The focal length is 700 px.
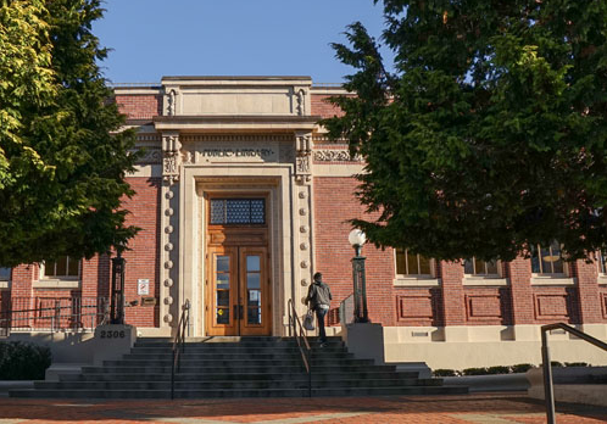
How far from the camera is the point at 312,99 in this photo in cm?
1936

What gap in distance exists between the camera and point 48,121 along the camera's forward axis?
9410 mm

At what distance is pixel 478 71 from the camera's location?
33.2 feet

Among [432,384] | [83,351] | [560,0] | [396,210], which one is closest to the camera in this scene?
[560,0]

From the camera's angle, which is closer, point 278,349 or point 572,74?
point 572,74

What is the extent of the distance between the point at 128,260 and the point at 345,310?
5.74 meters

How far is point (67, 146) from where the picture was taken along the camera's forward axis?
9.44 m

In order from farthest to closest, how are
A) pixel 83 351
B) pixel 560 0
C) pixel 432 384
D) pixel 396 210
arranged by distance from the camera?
1. pixel 83 351
2. pixel 432 384
3. pixel 396 210
4. pixel 560 0

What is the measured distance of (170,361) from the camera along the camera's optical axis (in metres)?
14.1

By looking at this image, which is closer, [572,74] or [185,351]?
[572,74]

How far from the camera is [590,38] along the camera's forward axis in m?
8.63

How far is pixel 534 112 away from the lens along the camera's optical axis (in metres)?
8.63

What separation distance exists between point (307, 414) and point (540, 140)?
171 inches

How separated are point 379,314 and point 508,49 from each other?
11.2 m

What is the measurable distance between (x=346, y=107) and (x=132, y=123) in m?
9.04

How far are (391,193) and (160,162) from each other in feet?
31.8

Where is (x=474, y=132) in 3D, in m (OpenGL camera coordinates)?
(2.18, 1.04, -9.25)

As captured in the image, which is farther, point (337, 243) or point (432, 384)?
point (337, 243)

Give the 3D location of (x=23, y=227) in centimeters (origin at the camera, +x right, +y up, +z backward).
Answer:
(-391, -22, -952)

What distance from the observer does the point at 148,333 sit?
17633 mm

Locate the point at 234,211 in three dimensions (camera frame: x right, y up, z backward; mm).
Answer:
(-1912, 21, -19342)

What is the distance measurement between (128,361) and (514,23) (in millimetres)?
9506

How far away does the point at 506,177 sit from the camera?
956 centimetres
